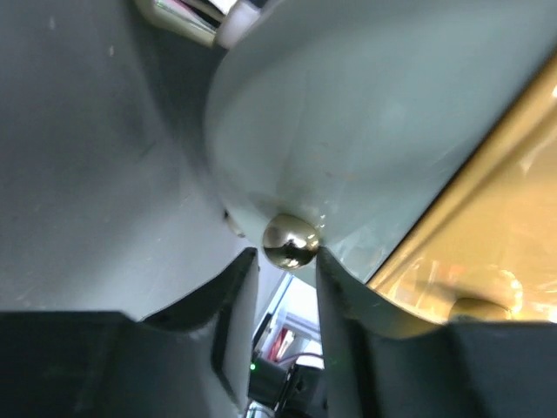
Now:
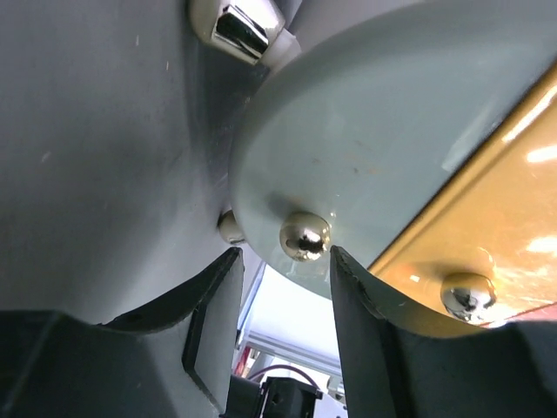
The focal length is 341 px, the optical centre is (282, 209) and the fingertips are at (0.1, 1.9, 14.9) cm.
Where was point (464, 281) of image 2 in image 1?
[476, 308]
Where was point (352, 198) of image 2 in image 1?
[335, 204]
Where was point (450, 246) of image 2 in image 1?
[458, 266]
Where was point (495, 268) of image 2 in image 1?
[515, 298]
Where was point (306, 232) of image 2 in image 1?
[289, 238]
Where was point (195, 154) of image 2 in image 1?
[178, 144]
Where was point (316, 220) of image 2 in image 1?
[300, 225]
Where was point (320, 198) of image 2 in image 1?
[302, 201]
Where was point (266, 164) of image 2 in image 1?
[238, 162]
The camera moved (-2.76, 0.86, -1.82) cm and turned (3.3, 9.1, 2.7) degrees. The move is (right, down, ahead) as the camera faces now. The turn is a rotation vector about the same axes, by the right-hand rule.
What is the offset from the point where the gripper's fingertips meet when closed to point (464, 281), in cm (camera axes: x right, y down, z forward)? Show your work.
In image 1: (476, 308)
Lens distortion: small
Without the rotation = (476, 308) rotated by (-3.3, -9.1, -2.7) degrees = (417, 314)
Disparity in x = 417 − 464 = -47 px
Pixels from centre = 417 − 282 = 135 px
Depth = (focal length × move right − pixels from centre × move ahead) ÷ disparity = (341 × (-2.76) − 135 × (-1.82)) ÷ (-47) = (-941.16 − (-245.7)) ÷ (-47) = -695.46 ÷ (-47) = 14.8 cm
Right of the camera = (x − centre x) × depth ÷ focal length = (464 − 282) × 14.8 ÷ 341 = 7.9 cm
Down from the camera = (y − centre y) × depth ÷ focal length = (281 − 209) × 14.8 ÷ 341 = 3.1 cm
From the fingertips = (right, down, depth) − fingertips = (7.9, 3.1, 14.8) − (0.1, 1.9, 14.9) = (7.8, 1.2, -0.1) cm
If I closed now, would that point be between the fingertips? no
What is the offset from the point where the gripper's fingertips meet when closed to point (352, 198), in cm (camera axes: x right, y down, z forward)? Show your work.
In image 1: (335, 204)
Lens distortion: small
Without the rotation = (335, 204) rotated by (-3.3, -9.1, -2.7) degrees = (281, 222)
Disparity in x = 281 − 352 = -71 px
Pixels from centre = 281 − 282 = -1 px
Depth = (focal length × move right − pixels from centre × move ahead) ÷ disparity = (341 × (-2.76) − (-1) × (-1.82)) ÷ (-71) = (-941.16 − 1.82) ÷ (-71) = -942.98 ÷ (-71) = 13.3 cm
Right of the camera = (x − centre x) × depth ÷ focal length = (352 − 282) × 13.3 ÷ 341 = 2.7 cm
Down from the camera = (y − centre y) × depth ÷ focal length = (198 − 209) × 13.3 ÷ 341 = -0.4 cm
From the fingertips = (right, down, depth) − fingertips = (2.7, -0.4, 13.3) − (0.1, 1.9, 14.9) = (2.6, -2.3, -1.6) cm
If I closed now, would that point be between the fingertips? no
